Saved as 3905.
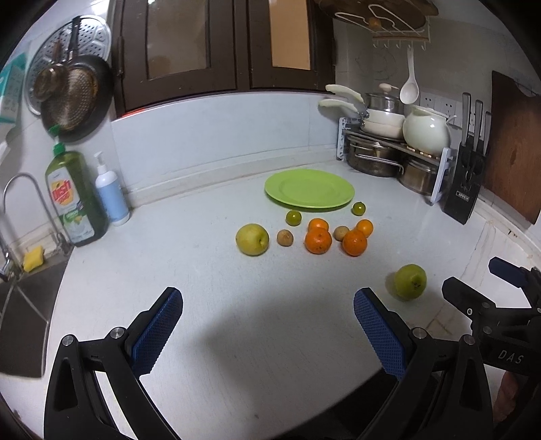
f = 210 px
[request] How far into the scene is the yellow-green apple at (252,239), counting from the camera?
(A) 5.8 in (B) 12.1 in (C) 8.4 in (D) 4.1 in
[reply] B
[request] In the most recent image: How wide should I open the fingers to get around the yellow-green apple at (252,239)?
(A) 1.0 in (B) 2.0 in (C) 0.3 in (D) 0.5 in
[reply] B
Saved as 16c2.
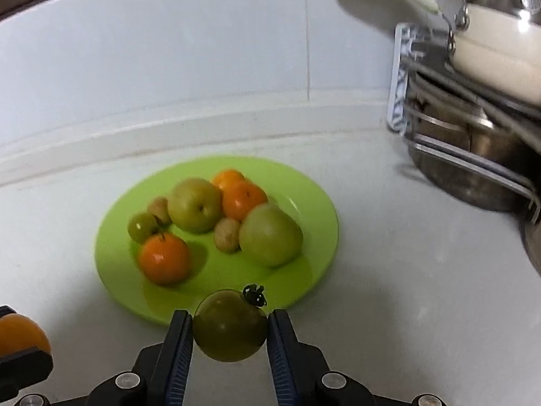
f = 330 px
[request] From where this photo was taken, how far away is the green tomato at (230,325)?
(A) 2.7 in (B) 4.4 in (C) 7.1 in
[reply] B
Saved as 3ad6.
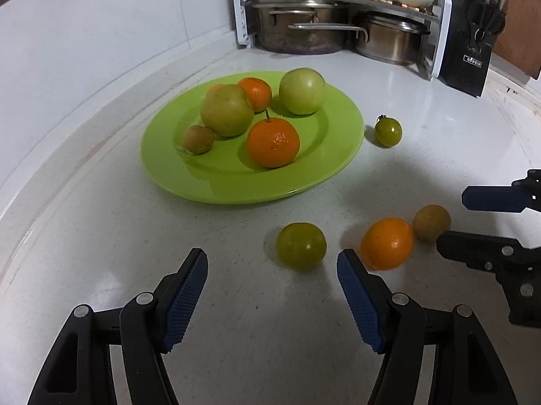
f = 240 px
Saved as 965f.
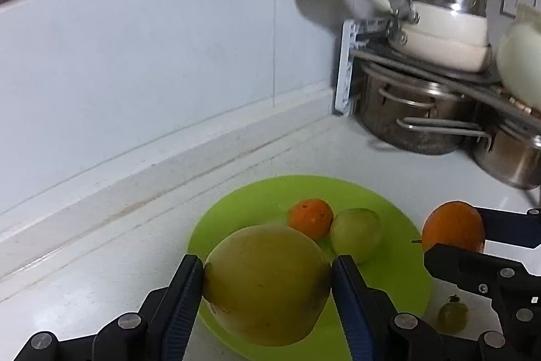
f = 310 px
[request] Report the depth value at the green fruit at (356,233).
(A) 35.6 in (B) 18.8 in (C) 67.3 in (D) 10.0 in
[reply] D
